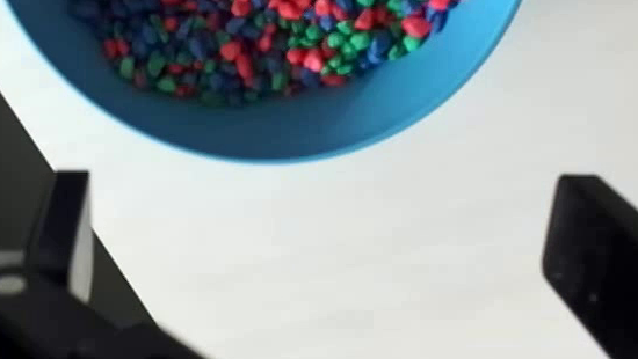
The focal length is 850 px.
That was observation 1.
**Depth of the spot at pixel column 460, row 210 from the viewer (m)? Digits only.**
0.392

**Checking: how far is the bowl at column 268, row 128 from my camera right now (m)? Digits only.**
0.305

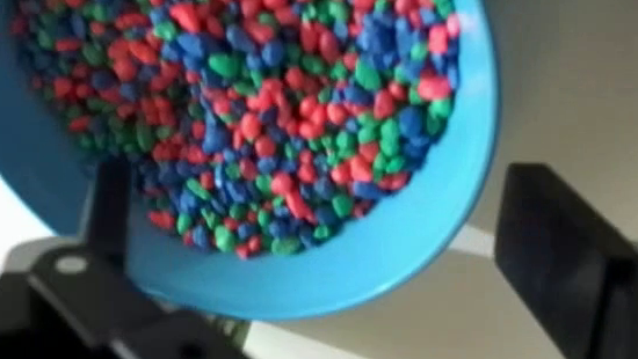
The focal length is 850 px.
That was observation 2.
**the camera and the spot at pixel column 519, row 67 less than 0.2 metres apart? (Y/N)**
N

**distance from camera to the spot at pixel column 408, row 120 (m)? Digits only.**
0.262

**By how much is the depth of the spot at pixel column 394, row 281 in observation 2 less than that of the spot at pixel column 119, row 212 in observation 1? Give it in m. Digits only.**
0.162

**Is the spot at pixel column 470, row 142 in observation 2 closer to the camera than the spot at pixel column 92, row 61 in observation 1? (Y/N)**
Y

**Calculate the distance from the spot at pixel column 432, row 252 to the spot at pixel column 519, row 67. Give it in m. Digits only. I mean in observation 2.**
0.072

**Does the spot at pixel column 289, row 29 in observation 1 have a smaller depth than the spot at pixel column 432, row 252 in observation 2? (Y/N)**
N

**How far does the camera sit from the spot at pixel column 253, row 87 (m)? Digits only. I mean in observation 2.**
0.275

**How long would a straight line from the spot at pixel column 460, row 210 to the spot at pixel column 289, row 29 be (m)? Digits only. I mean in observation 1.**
0.129

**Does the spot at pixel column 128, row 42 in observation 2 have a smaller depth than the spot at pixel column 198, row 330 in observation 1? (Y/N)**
Y

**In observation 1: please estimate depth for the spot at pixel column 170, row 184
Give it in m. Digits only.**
0.409

